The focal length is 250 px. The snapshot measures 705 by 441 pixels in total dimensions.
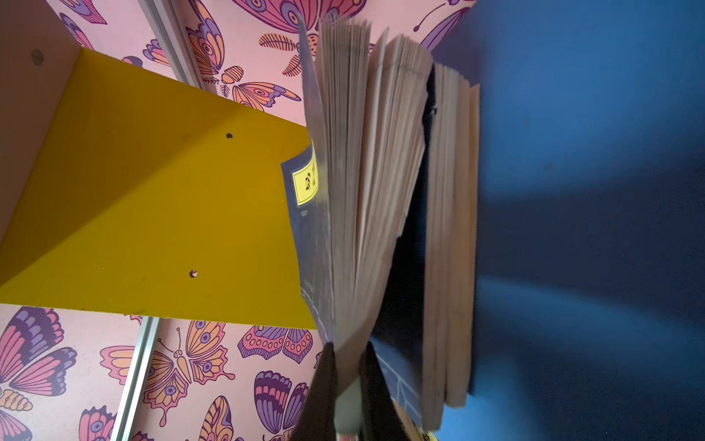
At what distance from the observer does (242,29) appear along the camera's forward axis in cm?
34.7

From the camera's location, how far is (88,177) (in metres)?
0.20

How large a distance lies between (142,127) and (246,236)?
0.13 m

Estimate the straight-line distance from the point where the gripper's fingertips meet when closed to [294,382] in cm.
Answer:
65.1

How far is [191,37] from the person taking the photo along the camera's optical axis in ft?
1.25

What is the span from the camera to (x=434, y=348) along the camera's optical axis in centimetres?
8.7

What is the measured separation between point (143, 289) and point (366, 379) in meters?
0.22

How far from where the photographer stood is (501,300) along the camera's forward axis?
9.0 centimetres

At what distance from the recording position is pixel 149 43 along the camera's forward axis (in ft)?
1.37

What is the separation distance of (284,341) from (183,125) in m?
0.54

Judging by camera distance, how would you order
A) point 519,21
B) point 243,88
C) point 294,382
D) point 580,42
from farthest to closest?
1. point 294,382
2. point 243,88
3. point 519,21
4. point 580,42

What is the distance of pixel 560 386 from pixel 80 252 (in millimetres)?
299

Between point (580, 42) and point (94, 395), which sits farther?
point (94, 395)

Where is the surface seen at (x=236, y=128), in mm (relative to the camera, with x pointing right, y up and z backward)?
(-113, 83, -256)

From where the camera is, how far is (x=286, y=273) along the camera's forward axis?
251 millimetres

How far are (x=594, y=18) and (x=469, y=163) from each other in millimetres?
52

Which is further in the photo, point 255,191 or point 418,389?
point 255,191

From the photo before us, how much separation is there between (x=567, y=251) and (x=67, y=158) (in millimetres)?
324

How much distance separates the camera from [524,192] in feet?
0.29

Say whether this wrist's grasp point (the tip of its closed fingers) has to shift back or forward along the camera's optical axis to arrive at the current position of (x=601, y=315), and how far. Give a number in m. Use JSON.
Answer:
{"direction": "back", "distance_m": 0.030}

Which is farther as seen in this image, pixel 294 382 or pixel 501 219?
pixel 294 382

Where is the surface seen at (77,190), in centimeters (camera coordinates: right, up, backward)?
(-21.8, 1.8, -20.1)

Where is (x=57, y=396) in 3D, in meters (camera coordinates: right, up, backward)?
(-0.560, -0.331, -0.481)

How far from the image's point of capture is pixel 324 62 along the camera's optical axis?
3.48 inches

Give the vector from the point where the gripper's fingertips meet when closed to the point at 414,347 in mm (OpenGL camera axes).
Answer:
(26, 5, 4)

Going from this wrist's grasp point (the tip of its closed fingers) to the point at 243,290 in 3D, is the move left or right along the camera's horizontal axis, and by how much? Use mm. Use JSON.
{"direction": "left", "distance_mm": 96}

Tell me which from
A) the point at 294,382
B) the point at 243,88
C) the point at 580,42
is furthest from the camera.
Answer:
the point at 294,382
